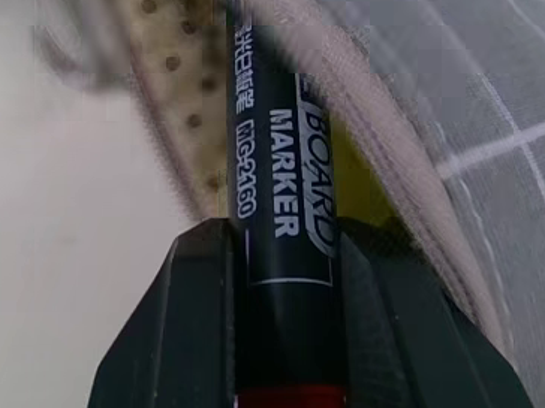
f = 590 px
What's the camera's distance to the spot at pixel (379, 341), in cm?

7 centimeters.

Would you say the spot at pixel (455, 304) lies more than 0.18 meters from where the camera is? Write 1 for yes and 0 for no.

0

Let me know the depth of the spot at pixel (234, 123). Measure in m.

0.10 meters.

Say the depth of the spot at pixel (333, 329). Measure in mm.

85 millimeters.

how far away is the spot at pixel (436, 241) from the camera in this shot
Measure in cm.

8 centimeters.

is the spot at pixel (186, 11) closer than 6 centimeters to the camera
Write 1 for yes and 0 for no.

0

